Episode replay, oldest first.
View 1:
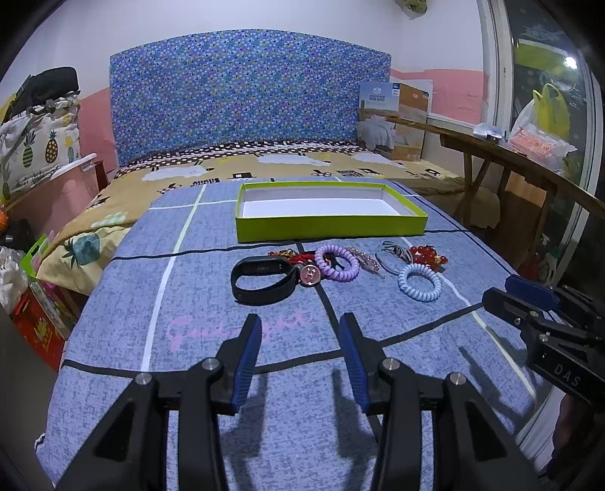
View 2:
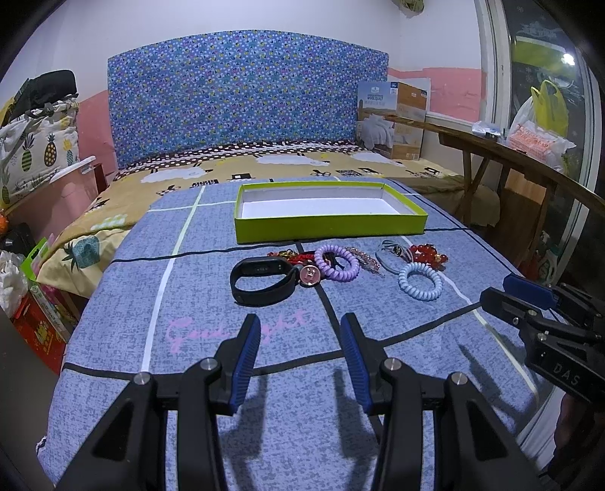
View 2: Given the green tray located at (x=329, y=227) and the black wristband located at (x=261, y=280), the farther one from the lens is the green tray.
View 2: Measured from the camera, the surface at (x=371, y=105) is 1225 millimeters away.
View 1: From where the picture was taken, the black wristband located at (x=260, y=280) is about 229 millimeters away.
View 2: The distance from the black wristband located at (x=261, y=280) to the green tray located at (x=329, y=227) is 115 millimeters.
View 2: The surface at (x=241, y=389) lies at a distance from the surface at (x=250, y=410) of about 71 millimeters.
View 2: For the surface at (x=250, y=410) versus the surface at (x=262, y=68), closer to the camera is the surface at (x=250, y=410).
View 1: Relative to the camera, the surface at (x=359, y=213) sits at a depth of 375 millimeters.
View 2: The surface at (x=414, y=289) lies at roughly 212 millimeters from the camera.
